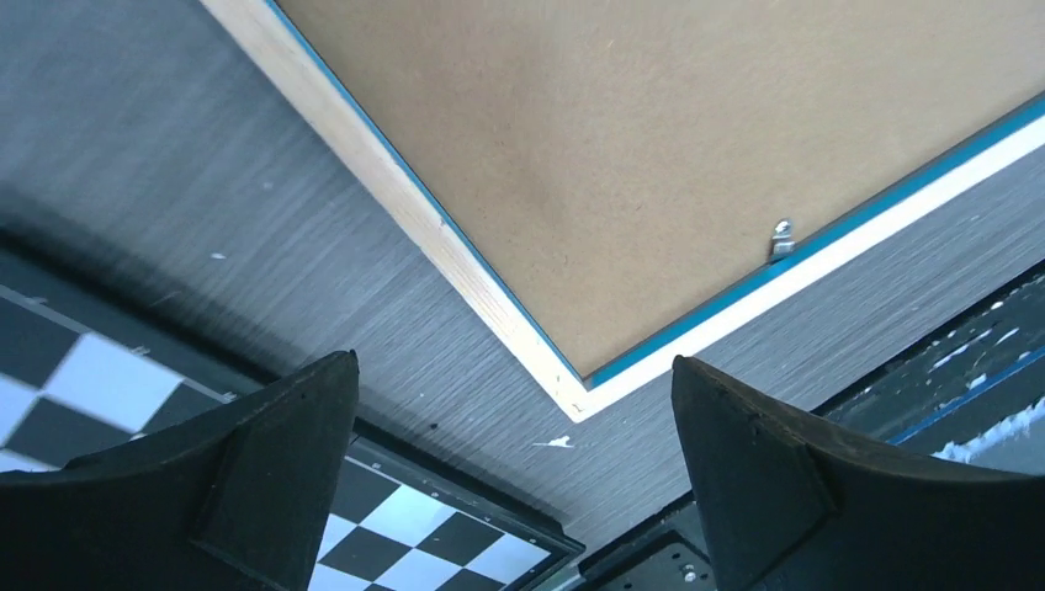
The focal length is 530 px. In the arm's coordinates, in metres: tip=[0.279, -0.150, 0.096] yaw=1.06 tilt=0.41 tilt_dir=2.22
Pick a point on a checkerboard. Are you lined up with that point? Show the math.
Checkerboard: pixel (93, 394)
Going straight down, the gripper lands at: (485, 258)
Gap right in the image ≈ -0.156 m
Gap up in the image ≈ -0.044 m
Image right, in the arm's axes = (cos(yaw), sin(yaw)) = (cos(1.06), sin(1.06)) = (0.489, 0.872)
Image up, in the arm's axes = (-sin(yaw), cos(yaw)) = (-0.872, 0.489)
Move = gap right × image right + gap up × image up = -0.156 × (0.489, 0.872) + (-0.044) × (-0.872, 0.489) = (-0.038, -0.158) m
Target = tip + move = (0.279, -0.150) + (-0.038, -0.158) = (0.241, -0.308) m
Length of the move = √((-0.038)² + (-0.158)²) = 0.163 m
Lined up (within 0.02 m)? 0.163 ≥ 0.02, so no
